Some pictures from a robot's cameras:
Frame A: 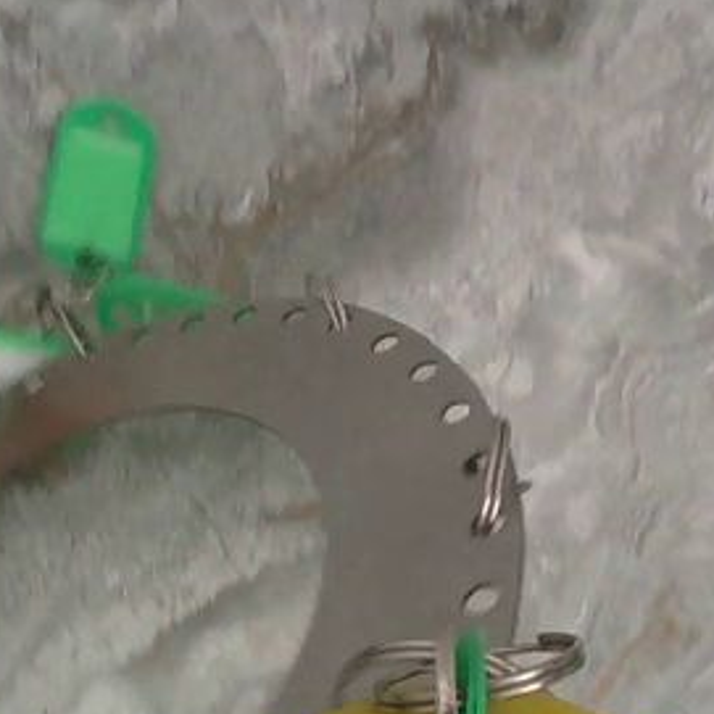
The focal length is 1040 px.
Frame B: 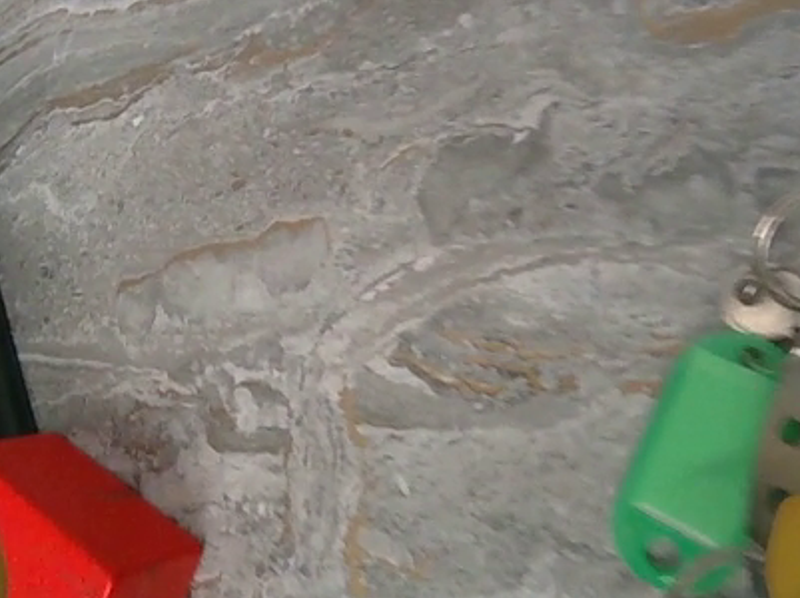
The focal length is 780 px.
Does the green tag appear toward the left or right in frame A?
left
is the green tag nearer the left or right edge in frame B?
right
